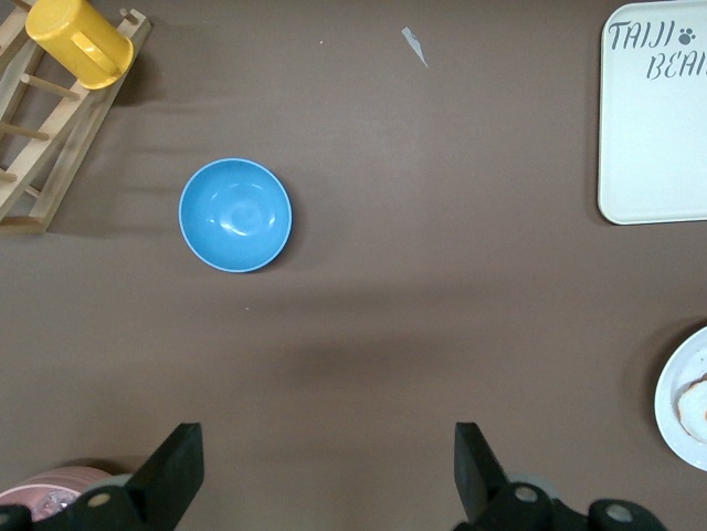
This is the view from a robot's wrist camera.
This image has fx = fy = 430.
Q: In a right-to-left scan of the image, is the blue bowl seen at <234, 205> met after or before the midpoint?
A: after
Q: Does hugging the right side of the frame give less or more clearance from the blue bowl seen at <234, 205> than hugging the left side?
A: more
